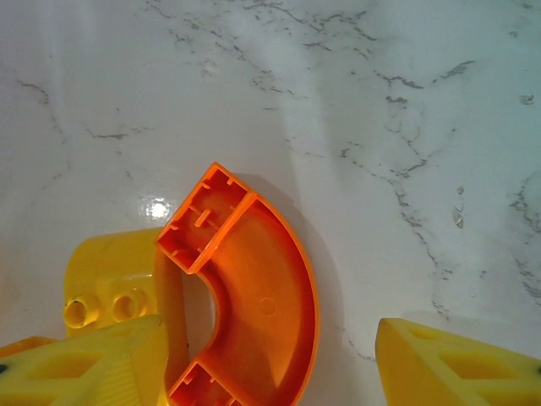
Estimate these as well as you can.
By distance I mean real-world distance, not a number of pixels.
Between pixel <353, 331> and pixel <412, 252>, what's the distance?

~3.2 cm.

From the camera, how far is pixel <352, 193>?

~11.1 cm.

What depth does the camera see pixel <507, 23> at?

~10.7 cm.

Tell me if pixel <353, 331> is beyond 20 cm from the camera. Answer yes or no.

No.

